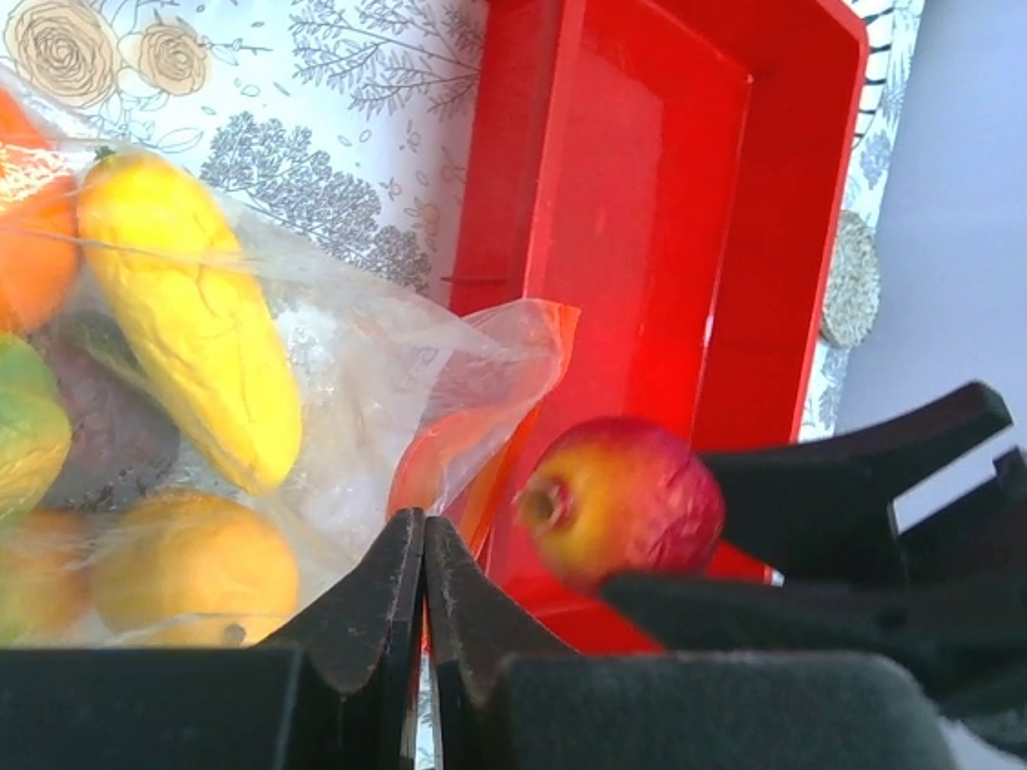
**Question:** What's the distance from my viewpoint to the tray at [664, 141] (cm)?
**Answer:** 47.5cm

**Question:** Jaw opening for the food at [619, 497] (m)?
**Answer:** 0.066m

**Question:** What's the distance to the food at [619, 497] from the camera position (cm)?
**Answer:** 22.6cm

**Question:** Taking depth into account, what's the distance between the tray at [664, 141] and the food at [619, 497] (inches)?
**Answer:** 13.6in

